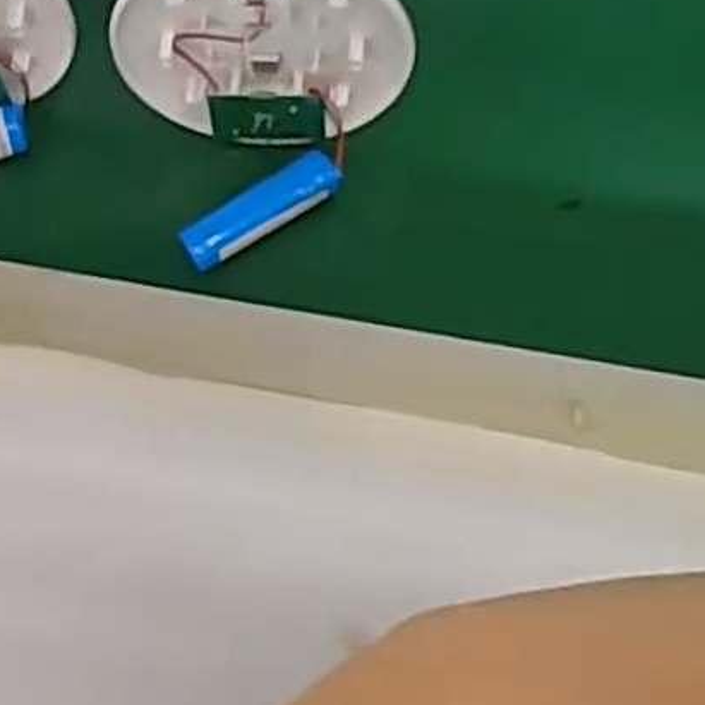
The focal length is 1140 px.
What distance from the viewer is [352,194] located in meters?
0.680

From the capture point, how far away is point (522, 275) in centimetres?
68.0

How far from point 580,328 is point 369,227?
13.6 cm

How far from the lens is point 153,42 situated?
42.2 centimetres

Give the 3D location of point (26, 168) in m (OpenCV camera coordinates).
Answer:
(-0.141, -0.080, 0.482)

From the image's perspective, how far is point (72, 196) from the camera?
0.494 m

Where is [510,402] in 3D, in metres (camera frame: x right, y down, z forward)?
(0.056, 0.017, 0.414)

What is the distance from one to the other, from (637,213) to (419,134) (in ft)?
0.440

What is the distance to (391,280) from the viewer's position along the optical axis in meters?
0.677

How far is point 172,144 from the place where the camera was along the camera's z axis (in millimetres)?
484

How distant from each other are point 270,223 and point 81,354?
88mm

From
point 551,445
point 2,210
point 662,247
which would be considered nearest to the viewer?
point 551,445

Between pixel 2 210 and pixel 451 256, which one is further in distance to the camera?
pixel 451 256

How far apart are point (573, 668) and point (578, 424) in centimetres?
26.6

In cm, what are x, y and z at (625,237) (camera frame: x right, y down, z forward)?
(15.7, -6.7, 67.3)

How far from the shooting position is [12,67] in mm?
453

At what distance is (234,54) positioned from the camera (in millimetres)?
436

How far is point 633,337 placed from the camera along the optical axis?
0.670 metres

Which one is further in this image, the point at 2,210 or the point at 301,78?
the point at 2,210

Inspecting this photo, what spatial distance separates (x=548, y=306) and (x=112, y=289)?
1.027 ft

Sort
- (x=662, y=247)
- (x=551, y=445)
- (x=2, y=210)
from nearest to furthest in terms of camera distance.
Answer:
(x=551, y=445), (x=2, y=210), (x=662, y=247)

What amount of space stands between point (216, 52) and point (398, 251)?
265 millimetres

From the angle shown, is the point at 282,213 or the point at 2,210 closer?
the point at 282,213
